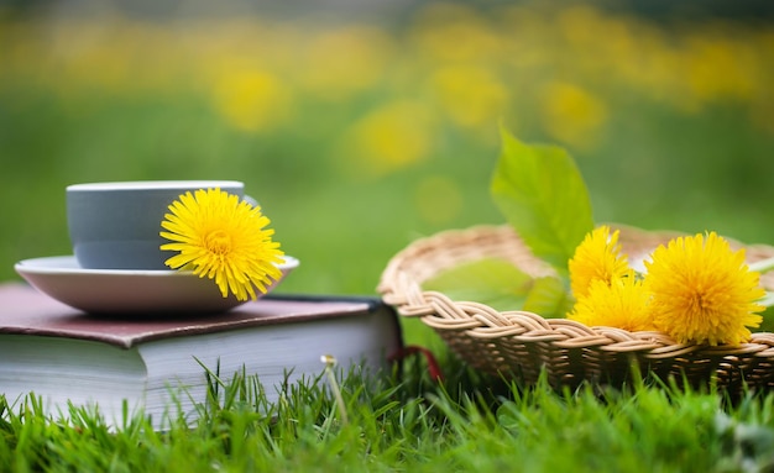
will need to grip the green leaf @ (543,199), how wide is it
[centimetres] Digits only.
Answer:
4.6
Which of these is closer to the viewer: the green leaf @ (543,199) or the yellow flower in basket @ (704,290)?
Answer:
yellow flower in basket
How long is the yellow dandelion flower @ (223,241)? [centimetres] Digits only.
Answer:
6.3
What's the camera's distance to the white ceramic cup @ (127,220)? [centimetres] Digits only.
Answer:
71.4
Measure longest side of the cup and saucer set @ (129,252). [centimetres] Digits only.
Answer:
13.7
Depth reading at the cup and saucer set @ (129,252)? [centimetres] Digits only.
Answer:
71.6
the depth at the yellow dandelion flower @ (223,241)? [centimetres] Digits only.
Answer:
69.0
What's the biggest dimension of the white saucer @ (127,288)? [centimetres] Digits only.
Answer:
12.5
